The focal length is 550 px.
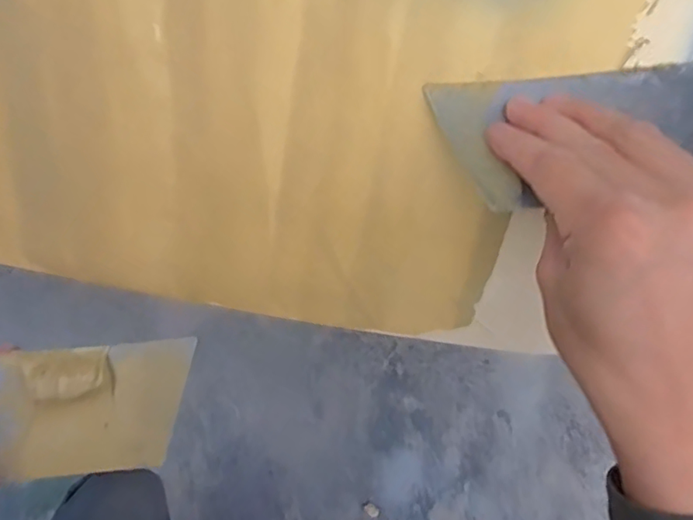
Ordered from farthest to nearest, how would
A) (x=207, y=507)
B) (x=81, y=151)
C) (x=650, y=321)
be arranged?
(x=207, y=507)
(x=81, y=151)
(x=650, y=321)

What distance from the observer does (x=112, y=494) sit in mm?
650

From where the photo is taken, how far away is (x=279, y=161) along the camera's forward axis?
1.001ft

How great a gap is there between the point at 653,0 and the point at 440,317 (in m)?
0.203

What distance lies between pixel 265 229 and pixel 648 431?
0.215 metres

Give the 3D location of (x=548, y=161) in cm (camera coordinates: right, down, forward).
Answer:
(8.3, -4.1, 23.6)

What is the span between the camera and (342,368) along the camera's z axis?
1.075 meters

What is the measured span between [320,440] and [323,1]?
2.830ft

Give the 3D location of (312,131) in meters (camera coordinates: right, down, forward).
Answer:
(-0.019, -0.069, 0.296)

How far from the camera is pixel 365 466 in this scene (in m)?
0.981

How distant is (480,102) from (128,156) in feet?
0.648

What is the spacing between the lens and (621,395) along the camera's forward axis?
0.220m

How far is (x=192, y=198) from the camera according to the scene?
1.071 feet

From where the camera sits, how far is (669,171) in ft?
0.714

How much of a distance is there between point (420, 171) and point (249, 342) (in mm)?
878

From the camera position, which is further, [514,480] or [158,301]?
[158,301]

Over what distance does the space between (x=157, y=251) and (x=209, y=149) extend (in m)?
0.086

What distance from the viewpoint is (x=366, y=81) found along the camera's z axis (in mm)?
284

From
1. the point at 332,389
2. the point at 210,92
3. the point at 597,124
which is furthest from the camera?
the point at 332,389

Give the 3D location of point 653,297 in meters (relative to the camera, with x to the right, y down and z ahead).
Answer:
(0.110, 0.014, 0.207)

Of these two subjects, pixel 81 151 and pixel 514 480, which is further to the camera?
pixel 514 480

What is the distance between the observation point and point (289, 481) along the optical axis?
0.961 m

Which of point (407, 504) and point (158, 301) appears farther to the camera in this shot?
point (158, 301)
